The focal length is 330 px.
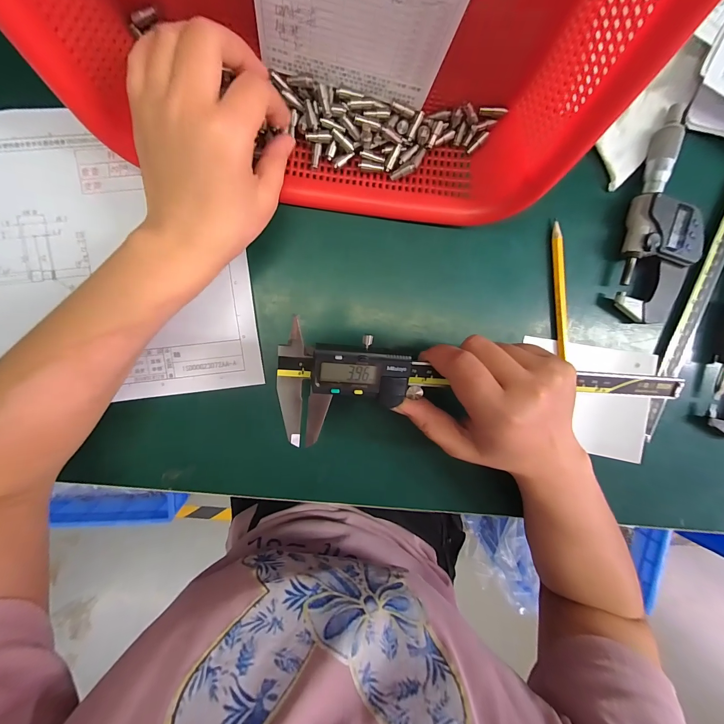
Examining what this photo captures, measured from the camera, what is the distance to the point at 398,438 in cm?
28.1

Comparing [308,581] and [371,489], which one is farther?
[371,489]

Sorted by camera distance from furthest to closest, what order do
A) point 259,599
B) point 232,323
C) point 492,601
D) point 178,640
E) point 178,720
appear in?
point 492,601 → point 232,323 → point 259,599 → point 178,640 → point 178,720

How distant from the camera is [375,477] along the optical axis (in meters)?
0.286

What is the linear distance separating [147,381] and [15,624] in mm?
146

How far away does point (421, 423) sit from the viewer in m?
0.212

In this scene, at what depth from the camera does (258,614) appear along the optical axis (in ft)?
0.683

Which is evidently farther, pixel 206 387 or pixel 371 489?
pixel 371 489

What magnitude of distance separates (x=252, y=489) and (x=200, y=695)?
120 millimetres

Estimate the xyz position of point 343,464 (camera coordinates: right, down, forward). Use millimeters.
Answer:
(-16, 86, 279)

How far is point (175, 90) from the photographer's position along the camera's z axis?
16.7cm

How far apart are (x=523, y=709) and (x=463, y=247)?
11.71 inches

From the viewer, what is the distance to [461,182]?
0.246m

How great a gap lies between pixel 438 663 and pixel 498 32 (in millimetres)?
395

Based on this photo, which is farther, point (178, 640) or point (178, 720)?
point (178, 640)

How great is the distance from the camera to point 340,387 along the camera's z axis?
198 millimetres

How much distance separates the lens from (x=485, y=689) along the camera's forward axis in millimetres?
187

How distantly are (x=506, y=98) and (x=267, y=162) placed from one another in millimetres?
169

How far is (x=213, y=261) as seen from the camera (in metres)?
0.206

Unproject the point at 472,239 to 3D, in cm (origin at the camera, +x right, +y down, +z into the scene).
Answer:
(8.8, -9.8, 26.5)

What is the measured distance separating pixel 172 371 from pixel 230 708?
20.7cm

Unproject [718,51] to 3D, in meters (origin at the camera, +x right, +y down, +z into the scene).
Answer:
(0.254, -0.221, 0.236)

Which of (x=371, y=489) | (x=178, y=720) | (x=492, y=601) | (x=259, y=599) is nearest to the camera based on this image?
(x=178, y=720)
